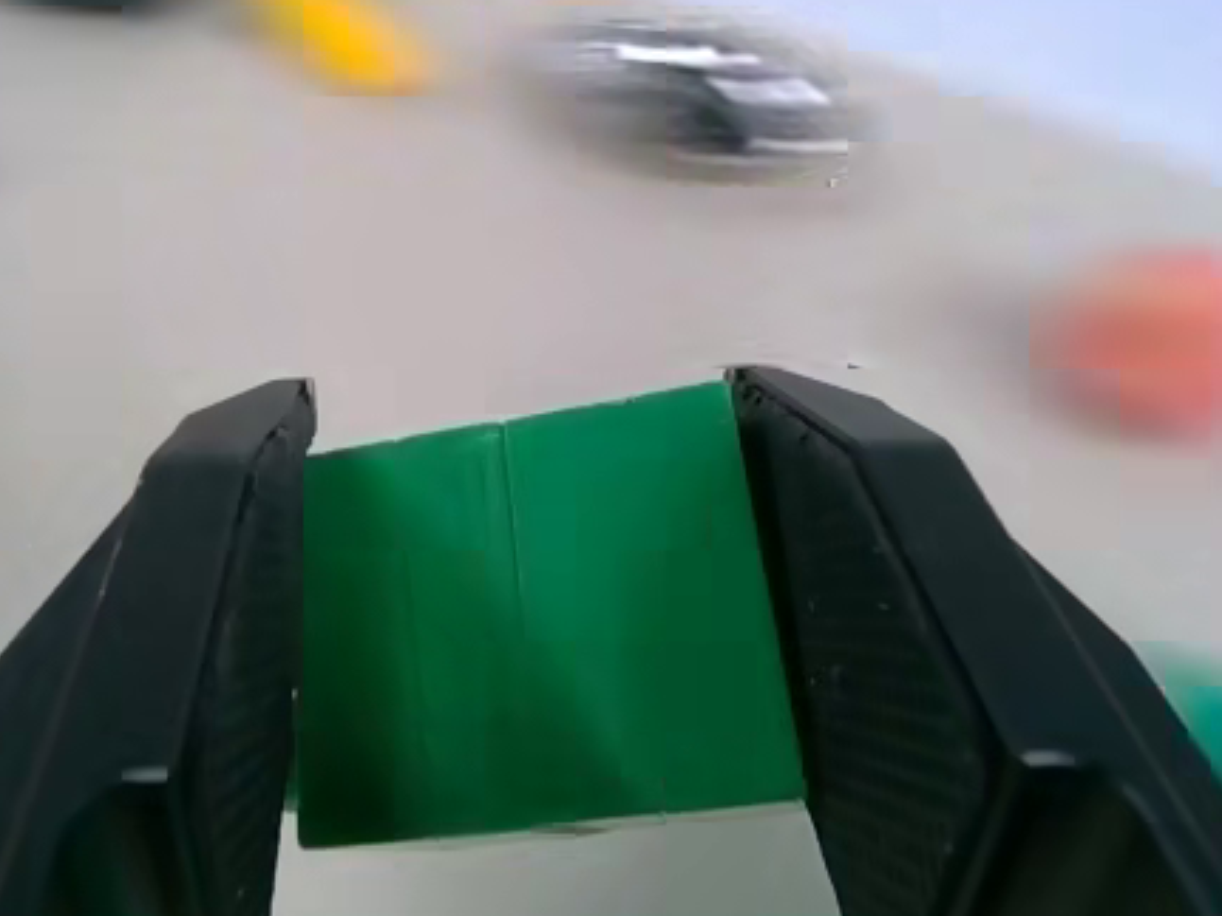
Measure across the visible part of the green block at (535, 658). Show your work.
True size: about 3.2 cm
Edge pixels: (509, 420), (554, 826)
Size in the image = sqrt((554 - 509)^2 + (826 - 420)^2) = 408 px
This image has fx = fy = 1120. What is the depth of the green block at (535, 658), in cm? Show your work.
Distance from the camera = focal length * true size / size in the image = 1120 * 3.2 / 408 = 8.8 cm
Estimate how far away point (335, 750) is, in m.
0.086
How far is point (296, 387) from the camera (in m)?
0.101
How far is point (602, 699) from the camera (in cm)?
8.3
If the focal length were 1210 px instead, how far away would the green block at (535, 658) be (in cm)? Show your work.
Distance from the camera = focal length * true size / size in the image = 1210 * 3.2 / 408 = 9.5 cm
